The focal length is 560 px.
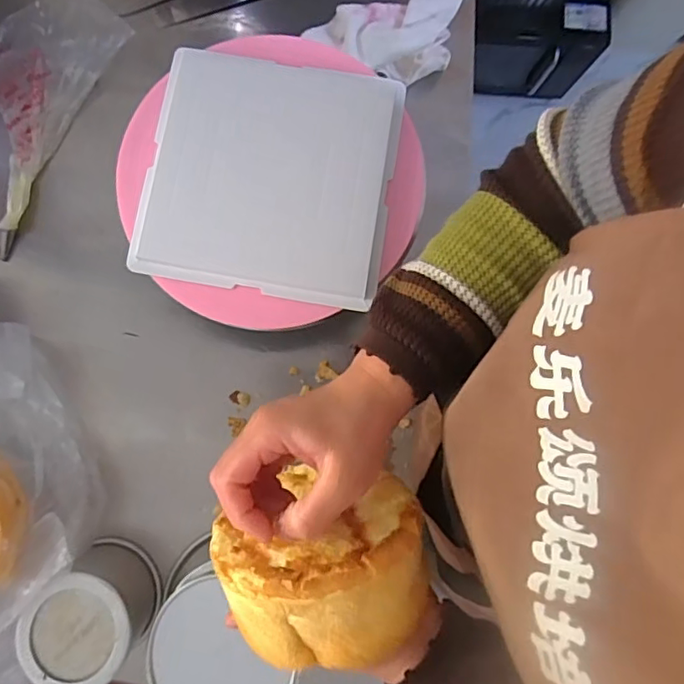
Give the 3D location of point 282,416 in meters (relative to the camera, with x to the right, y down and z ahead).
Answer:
(-0.039, 0.044, 0.346)

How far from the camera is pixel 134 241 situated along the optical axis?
494mm

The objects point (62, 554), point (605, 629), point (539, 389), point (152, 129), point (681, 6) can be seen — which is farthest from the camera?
point (681, 6)

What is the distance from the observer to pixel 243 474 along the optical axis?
340mm

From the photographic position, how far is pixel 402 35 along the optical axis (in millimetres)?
616

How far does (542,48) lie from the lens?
49.04 inches

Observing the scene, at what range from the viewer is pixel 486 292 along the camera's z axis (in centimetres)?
37.1

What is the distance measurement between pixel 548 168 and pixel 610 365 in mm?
147

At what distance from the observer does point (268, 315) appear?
51.0cm

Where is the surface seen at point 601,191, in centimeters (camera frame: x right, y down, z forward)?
(14.7, -8.9, 33.6)

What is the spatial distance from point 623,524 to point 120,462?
1.768 feet

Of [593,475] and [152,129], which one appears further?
[152,129]

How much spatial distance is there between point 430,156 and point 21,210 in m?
0.480

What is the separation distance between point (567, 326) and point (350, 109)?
1.084 feet

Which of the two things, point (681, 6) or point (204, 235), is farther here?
point (681, 6)

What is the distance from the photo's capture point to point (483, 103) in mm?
1405

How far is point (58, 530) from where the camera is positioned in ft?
1.630

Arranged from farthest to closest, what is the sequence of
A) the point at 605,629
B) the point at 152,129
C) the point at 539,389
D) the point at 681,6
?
the point at 681,6, the point at 152,129, the point at 539,389, the point at 605,629

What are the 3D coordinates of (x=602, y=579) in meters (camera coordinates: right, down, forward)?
(0.115, 0.105, 0.280)

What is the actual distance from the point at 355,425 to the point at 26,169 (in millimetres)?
521

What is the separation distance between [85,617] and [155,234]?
13.60 inches

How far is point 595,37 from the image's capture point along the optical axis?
1189 mm

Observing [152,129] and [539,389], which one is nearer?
[539,389]
